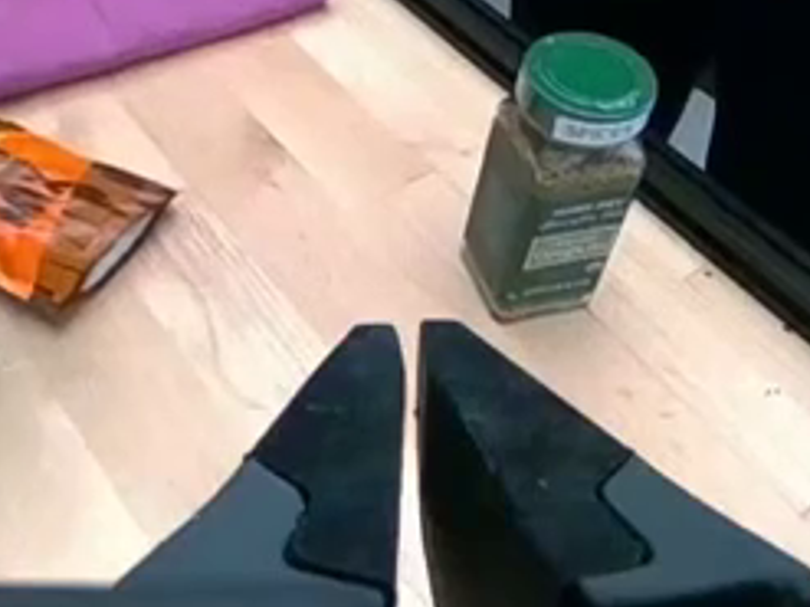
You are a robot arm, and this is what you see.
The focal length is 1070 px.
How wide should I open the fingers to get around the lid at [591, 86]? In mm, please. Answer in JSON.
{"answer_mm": 44}
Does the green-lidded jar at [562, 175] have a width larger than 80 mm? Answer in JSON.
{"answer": false}
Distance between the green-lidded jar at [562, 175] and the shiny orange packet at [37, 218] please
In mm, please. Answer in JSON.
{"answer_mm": 194}
